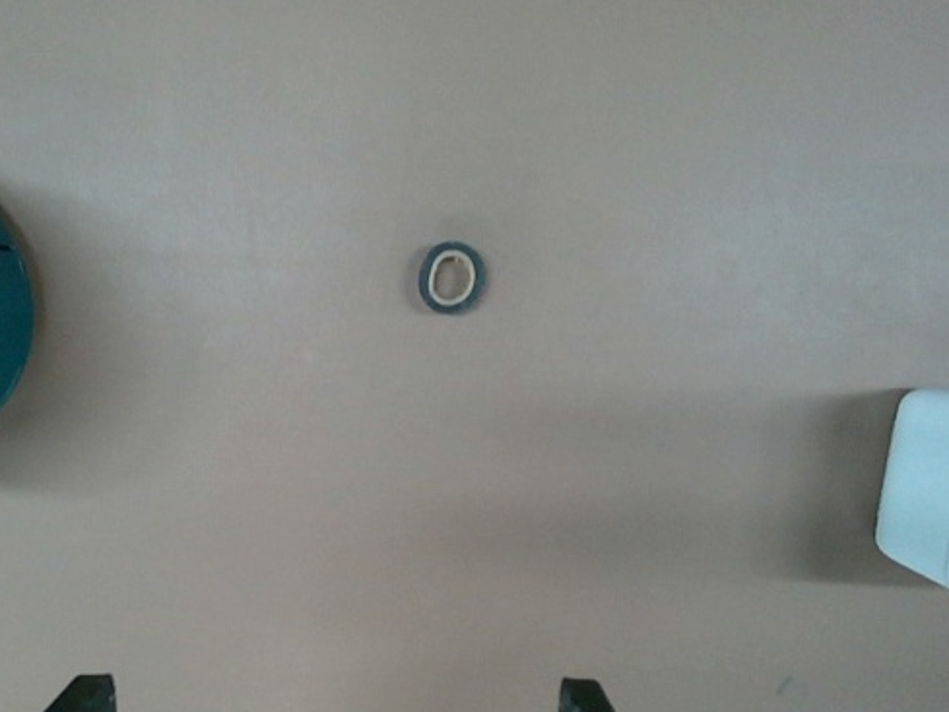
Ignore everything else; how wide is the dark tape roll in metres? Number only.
0.050
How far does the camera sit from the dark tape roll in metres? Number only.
0.590
